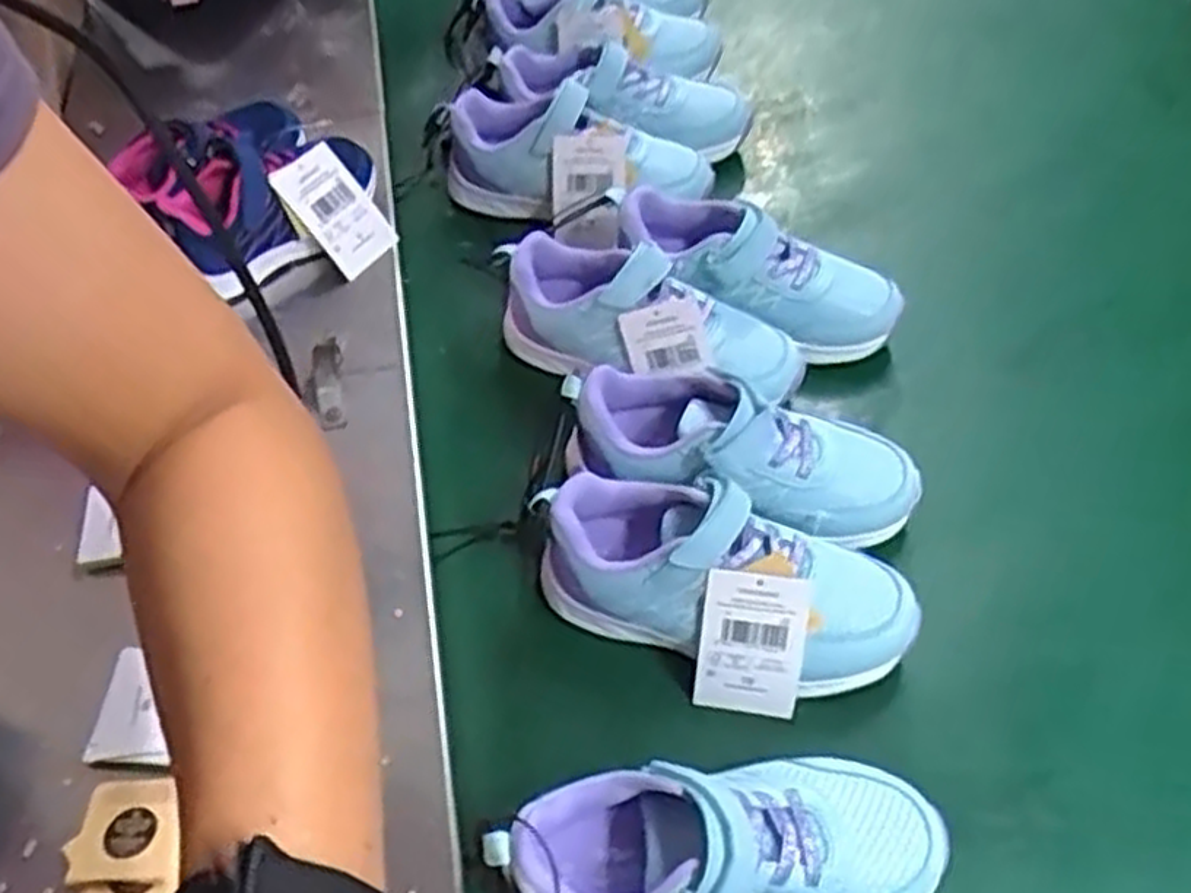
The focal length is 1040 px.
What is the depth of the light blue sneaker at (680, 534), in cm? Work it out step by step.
Opposite edges: (548, 524), (918, 635)
True span across the view ≈ 19.2 cm
Span in the image = √((918 − 548)² + (635 − 524)²) = 386 px
Depth = focal length × true span / span in the image = 1040 × 19.2 / 386 = 51.7 cm
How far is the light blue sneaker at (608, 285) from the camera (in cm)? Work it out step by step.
Opposite edges: (502, 320), (804, 357)
True span across the view ≈ 18.0 cm
Span in the image = √((804 − 502)² + (357 − 320)²) = 304 px
Depth = focal length × true span / span in the image = 1040 × 18.0 / 304 = 61.6 cm
